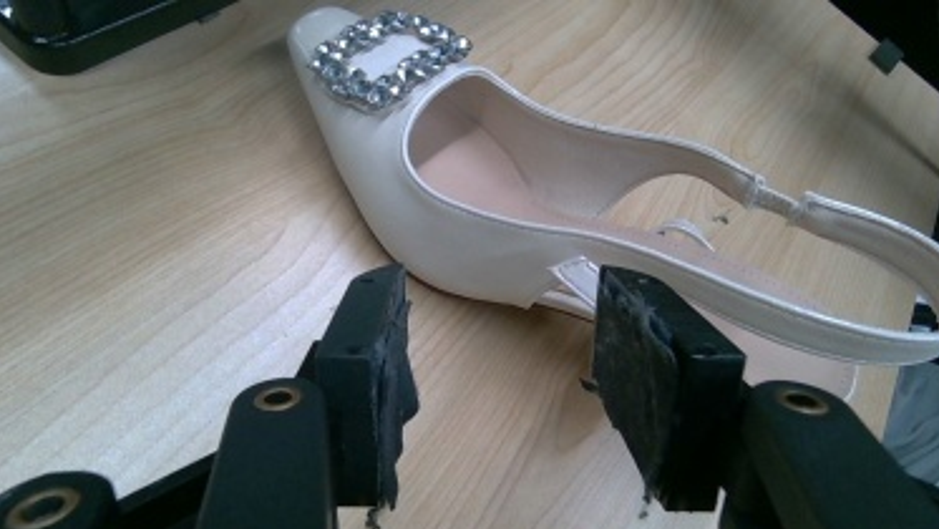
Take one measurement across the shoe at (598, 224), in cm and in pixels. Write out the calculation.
Real span ≈ 20.4 cm
Opposite edges: (307, 99), (913, 361)
Span in the image = √((913 - 307)² + (361 - 99)²) = 660 px
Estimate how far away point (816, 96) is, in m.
0.377
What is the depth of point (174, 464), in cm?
15.9
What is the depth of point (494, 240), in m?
0.176
